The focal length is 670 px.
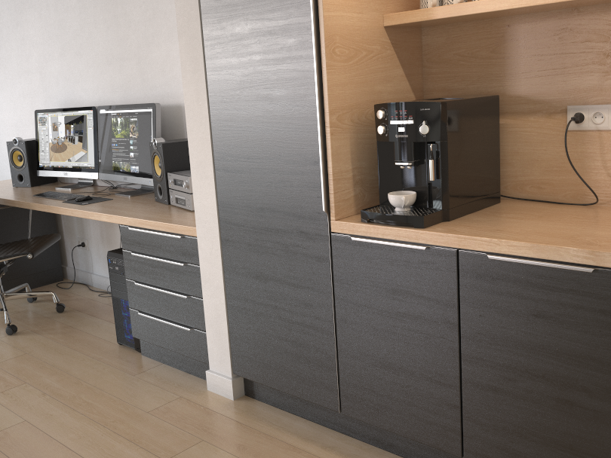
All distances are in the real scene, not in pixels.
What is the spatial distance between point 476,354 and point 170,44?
2510mm

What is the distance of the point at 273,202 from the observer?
2524 millimetres

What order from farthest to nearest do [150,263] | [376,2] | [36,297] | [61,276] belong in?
1. [61,276]
2. [36,297]
3. [150,263]
4. [376,2]

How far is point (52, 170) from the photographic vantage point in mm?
4522

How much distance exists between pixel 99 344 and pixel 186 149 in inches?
46.5

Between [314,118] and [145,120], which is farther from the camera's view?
[145,120]

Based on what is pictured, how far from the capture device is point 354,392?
244cm

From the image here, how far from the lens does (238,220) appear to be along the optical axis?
8.79ft

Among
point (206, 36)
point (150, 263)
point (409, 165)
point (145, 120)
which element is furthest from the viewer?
point (145, 120)

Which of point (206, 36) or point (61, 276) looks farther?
point (61, 276)

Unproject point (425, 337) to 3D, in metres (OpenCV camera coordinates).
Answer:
(0.38, 0.35, 2.18)

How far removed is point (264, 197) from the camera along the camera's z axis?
8.38 ft

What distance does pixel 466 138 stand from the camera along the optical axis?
2243mm

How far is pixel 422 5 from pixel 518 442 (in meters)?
1.50

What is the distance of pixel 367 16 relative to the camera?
2364 millimetres

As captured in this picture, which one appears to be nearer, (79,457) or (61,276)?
(79,457)

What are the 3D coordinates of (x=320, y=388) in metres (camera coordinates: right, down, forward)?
(0.06, 0.60, 2.55)

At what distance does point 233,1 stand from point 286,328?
4.13 ft

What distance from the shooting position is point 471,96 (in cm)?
236

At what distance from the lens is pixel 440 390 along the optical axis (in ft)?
7.15

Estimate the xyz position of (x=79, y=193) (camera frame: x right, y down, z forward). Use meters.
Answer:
(-1.42, -0.22, 4.16)

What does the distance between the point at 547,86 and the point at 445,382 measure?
1.08m

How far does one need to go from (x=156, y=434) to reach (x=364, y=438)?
32.5 inches
